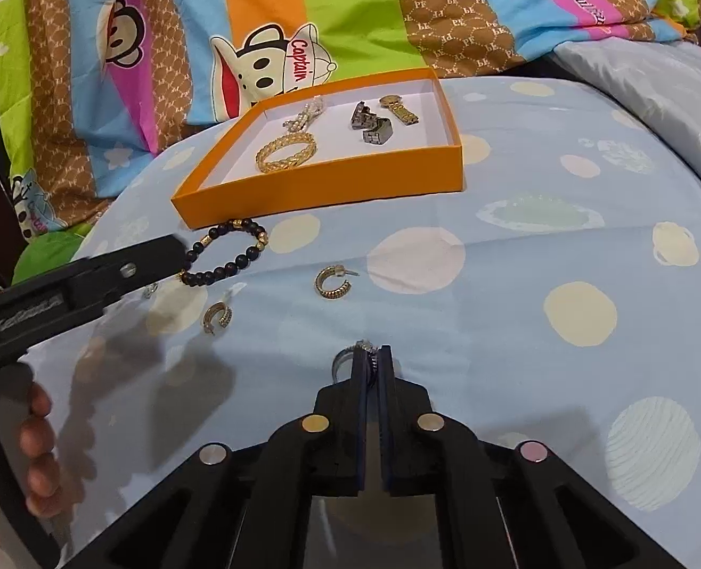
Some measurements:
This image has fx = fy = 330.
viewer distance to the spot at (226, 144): 28.6 centimeters
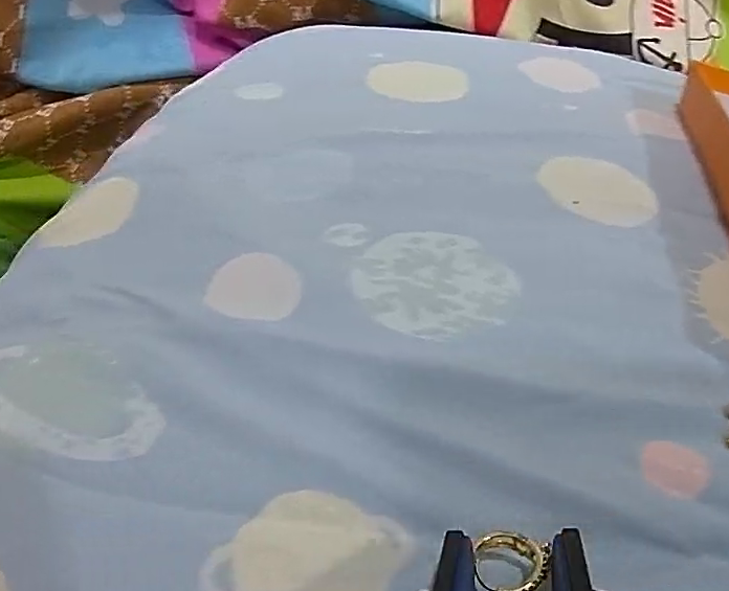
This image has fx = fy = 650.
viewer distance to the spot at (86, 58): 43.9 centimeters
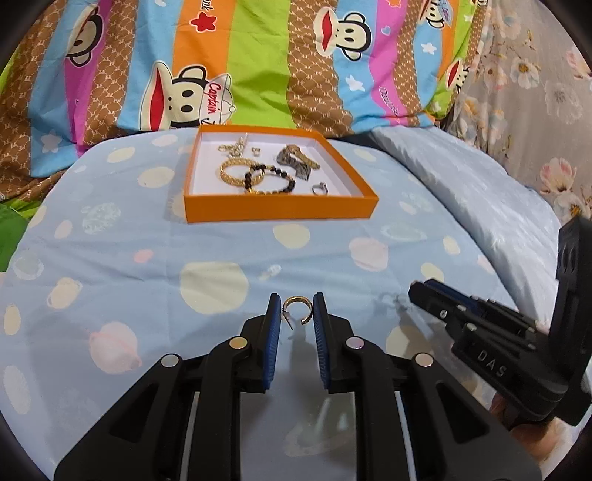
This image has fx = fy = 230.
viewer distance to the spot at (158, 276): 15.7 centimeters
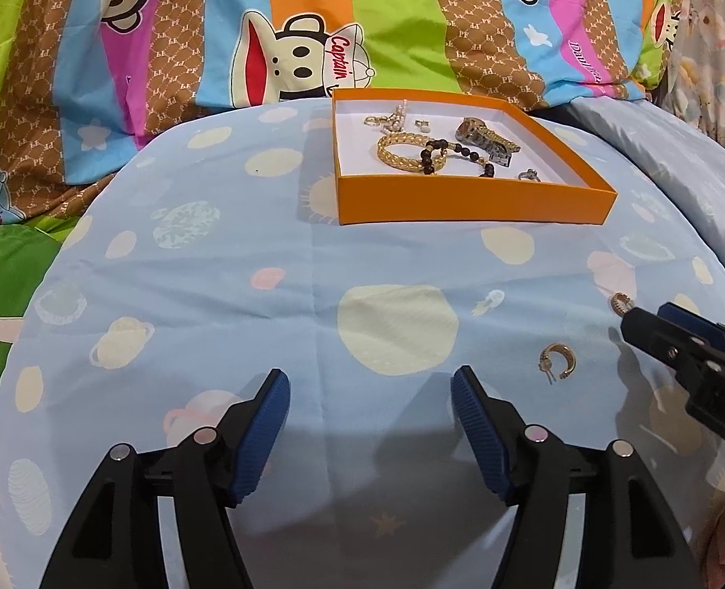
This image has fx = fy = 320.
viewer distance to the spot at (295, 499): 9.6 centimeters
